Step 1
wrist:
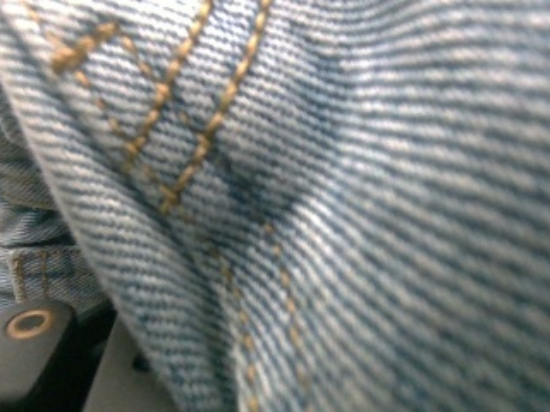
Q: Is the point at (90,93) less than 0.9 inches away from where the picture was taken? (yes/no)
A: No
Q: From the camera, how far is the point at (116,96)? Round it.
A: ~2 inches
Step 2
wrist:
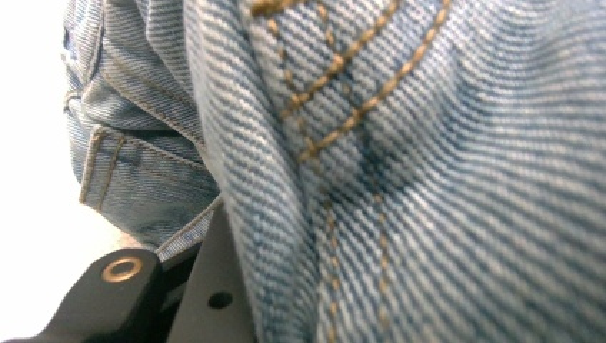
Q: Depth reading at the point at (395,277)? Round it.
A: ~2 inches
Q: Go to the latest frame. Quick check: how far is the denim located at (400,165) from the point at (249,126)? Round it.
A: ~1 inch
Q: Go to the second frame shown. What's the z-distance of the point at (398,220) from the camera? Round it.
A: ~2 inches
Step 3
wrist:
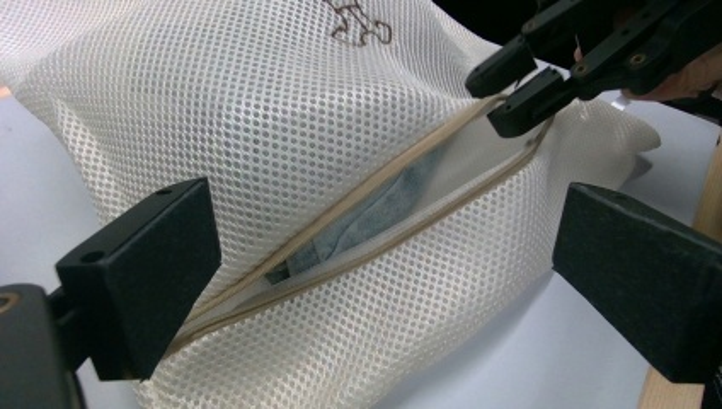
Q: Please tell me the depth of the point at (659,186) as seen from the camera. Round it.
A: ~11 inches
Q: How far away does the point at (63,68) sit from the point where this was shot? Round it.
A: ~7 inches
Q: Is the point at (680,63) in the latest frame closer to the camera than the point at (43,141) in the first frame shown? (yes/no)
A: No
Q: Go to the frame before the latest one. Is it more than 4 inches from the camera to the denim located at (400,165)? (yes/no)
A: No
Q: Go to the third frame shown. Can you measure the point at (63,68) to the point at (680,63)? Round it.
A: ~12 inches
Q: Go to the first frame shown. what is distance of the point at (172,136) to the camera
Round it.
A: ~2 inches
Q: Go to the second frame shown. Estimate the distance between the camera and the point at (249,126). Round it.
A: ~2 inches
